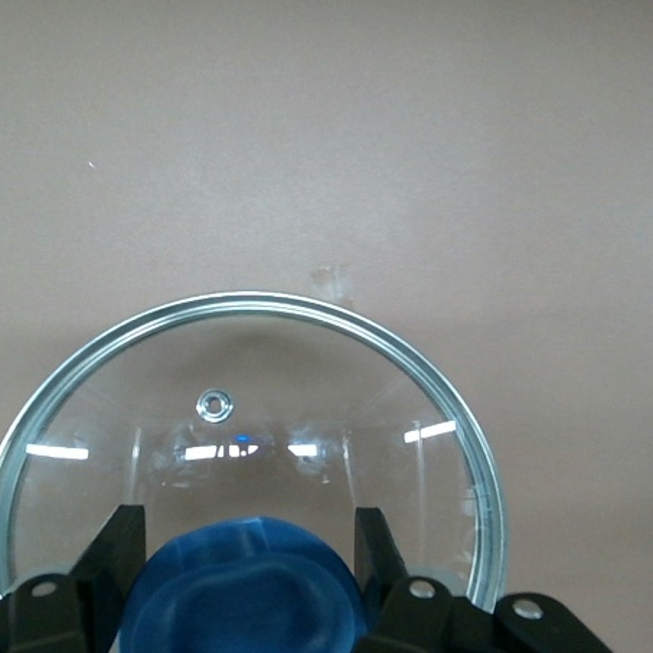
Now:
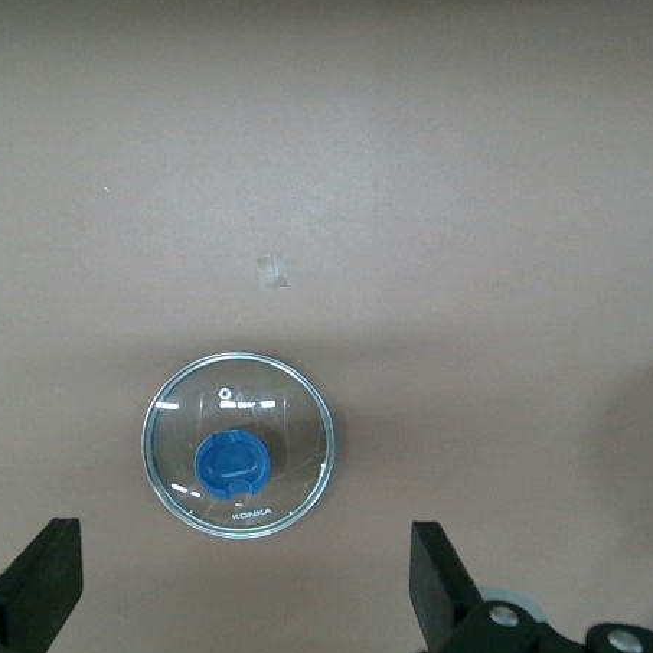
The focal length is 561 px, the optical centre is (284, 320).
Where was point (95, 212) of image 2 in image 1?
[75, 198]
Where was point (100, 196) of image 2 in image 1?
[82, 175]
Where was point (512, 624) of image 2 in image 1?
on the gripper
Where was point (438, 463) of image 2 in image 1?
[557, 563]
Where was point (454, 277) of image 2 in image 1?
[588, 303]
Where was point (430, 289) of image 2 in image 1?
[554, 319]
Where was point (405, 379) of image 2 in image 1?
[515, 446]
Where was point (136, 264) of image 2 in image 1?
[133, 276]
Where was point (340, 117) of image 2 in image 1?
[436, 71]
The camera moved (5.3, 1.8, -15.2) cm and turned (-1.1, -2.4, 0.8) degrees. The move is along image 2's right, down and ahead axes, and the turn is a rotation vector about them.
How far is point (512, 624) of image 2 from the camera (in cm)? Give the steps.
Match in image 1: it moves with the camera, so can't triangulate
Estimated depth ≈ 10.0 cm
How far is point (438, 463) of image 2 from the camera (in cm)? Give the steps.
Match in image 1: (557, 563)
Lens distortion: small
With the camera's turn undone = (557, 563) rotated by (1.1, 2.4, -0.8) degrees = (588, 551)
Shift in x = 588 - 438 = 150 px
Pixels from centre = 588 - 284 = 304 px
Depth = (focal length × move right - pixels from centre × move ahead) / shift = (561 × 5.3 - 304 × (-15.2)) / 150 = (2973.3 - (-4620.8)) / 150 = 7594.1 / 150 = 50.6 cm
